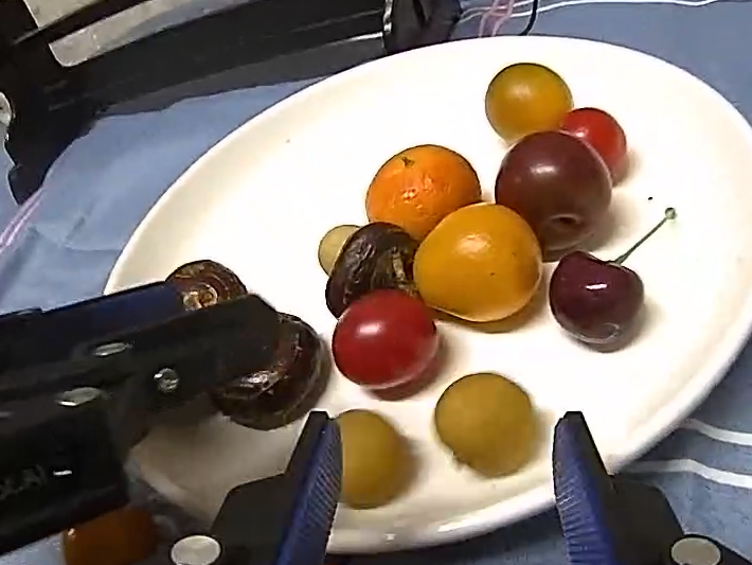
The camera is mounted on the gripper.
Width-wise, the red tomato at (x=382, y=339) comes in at 3.1 centimeters.
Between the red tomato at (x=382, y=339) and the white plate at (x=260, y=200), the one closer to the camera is the red tomato.
